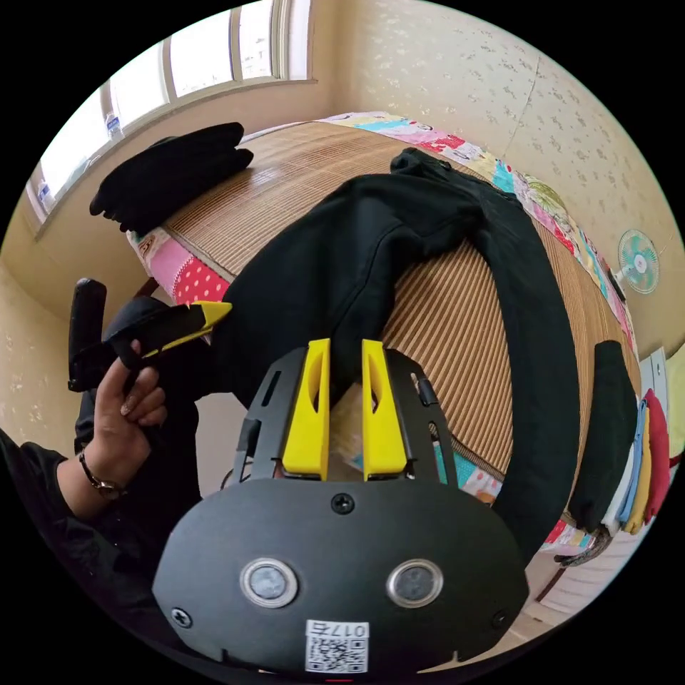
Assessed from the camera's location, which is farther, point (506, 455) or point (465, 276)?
point (465, 276)

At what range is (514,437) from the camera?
177 mm

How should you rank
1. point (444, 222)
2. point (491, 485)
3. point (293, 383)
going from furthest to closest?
1. point (444, 222)
2. point (491, 485)
3. point (293, 383)

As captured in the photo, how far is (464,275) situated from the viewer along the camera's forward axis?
252 millimetres

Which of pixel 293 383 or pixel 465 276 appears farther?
pixel 465 276

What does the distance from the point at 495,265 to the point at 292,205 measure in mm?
363

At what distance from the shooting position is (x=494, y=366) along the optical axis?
0.209m

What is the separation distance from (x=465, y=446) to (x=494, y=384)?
0.282ft

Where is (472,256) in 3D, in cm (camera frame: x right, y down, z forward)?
(21.4, -15.6, 27.1)

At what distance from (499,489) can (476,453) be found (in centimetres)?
7.3

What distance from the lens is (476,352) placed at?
0.211 metres

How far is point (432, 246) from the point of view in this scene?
23.6 centimetres

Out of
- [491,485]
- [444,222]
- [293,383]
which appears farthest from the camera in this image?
[444,222]

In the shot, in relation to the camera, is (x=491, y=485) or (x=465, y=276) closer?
(x=491, y=485)

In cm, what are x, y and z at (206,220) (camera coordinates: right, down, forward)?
(-25.7, -24.5, 27.8)

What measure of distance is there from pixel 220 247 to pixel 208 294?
0.085 m

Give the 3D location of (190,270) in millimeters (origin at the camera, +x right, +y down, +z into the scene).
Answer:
(-228, -119, 235)

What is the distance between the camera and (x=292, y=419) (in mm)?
75

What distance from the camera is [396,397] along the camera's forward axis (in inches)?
3.28

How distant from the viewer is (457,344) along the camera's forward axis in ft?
0.688

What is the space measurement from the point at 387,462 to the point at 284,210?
0.374 metres

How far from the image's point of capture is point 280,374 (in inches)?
3.78
